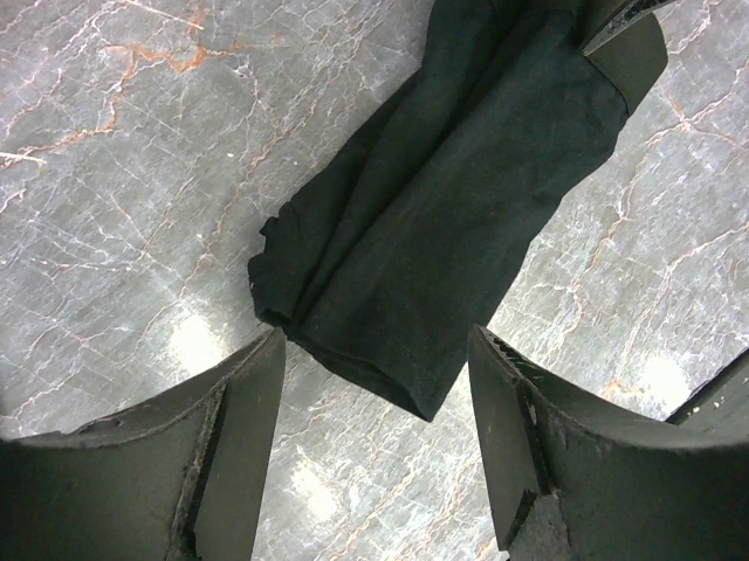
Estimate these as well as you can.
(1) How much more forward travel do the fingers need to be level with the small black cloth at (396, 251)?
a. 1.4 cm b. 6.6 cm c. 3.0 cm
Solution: b.
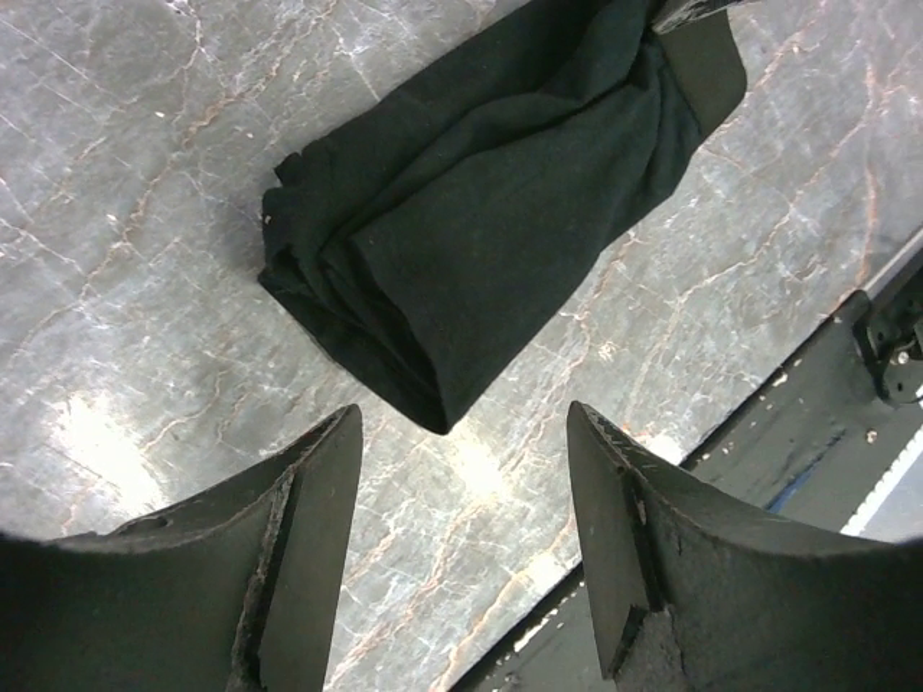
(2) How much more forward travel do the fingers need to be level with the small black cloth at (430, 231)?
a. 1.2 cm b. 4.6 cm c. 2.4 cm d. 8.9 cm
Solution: d.
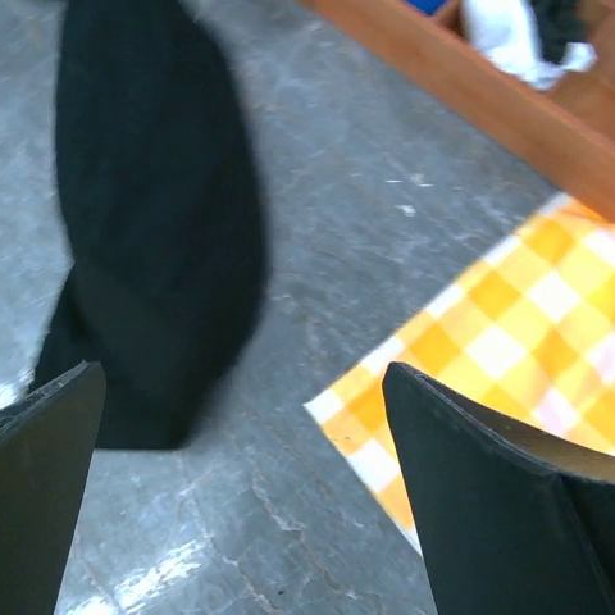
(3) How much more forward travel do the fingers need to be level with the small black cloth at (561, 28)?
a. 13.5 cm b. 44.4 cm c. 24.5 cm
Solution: c.
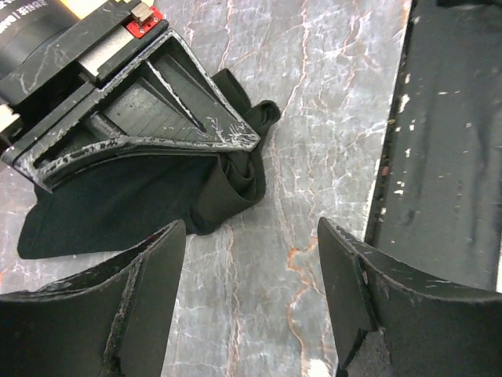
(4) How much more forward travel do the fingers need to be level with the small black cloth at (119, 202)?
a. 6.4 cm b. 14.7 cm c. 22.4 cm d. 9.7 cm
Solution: a.
